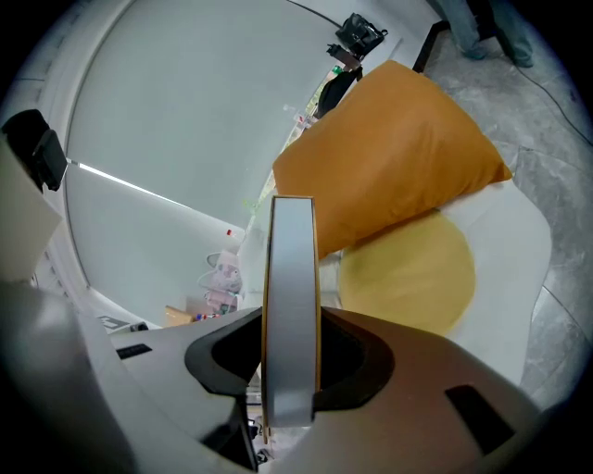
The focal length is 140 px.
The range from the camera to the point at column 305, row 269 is 9 cm.
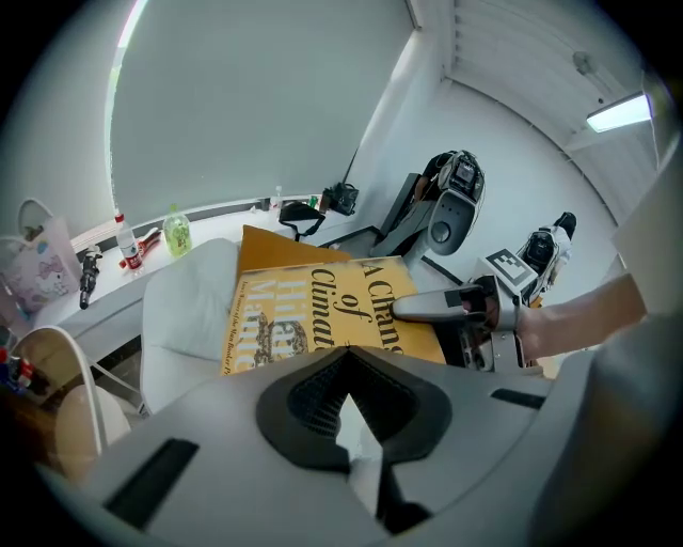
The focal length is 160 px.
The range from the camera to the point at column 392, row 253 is 159 cm.
